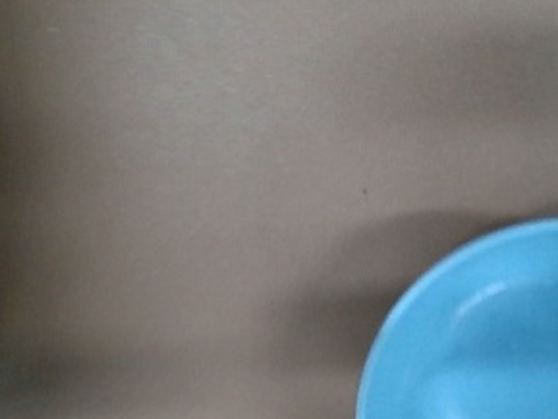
Prompt: Looking at this photo, what's the depth of the point at (481, 70)? Measure in millimetres.
Response: 263mm.

Prompt: Give the depth of the point at (431, 107) relative to the camera. Measure in millimetres.
Response: 268mm.

Prompt: Estimate the real-world distance between the point at (66, 400) and the point at (431, 107). Measure in millimetres.
Response: 183mm.

